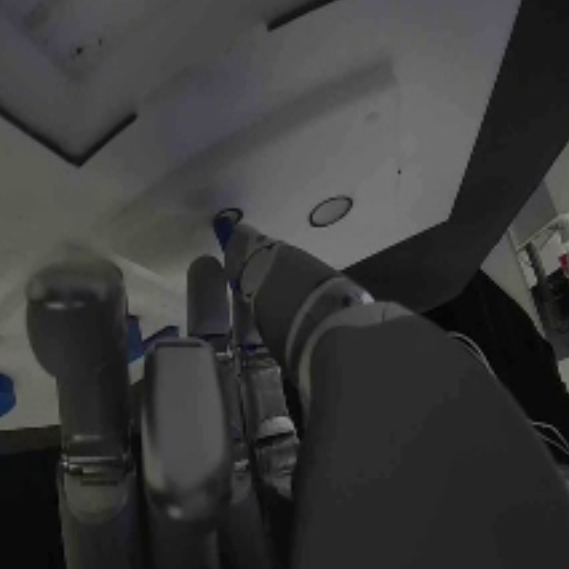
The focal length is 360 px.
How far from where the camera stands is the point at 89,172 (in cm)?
9.9

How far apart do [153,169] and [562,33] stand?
0.504 feet

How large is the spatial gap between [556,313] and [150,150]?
1.87 m

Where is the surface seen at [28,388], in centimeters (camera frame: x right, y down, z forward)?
(-17.4, 4.7, 20.8)

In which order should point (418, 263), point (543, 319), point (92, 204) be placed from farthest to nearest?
point (543, 319)
point (418, 263)
point (92, 204)

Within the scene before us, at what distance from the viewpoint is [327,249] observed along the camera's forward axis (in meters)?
0.22

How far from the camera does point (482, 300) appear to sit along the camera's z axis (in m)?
1.32

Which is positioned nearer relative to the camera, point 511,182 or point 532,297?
point 511,182

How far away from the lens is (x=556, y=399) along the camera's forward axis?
1.19 meters

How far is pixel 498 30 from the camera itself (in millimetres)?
100

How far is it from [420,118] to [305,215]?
6.3 centimetres

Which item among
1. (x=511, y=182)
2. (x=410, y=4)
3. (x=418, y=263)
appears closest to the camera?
(x=410, y=4)

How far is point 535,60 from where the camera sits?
117 millimetres

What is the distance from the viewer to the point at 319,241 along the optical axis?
0.20 m

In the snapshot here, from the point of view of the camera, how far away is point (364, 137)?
133 millimetres

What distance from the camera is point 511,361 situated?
123.5cm

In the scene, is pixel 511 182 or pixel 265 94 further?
pixel 511 182

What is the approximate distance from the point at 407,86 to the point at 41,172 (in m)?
0.11

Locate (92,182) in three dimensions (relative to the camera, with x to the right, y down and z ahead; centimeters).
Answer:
(-5.9, -2.6, 10.3)

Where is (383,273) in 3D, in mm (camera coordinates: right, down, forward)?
(88, -9, 317)

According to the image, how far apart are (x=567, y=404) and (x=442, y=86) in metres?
1.63

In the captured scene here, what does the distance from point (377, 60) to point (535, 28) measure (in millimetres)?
64
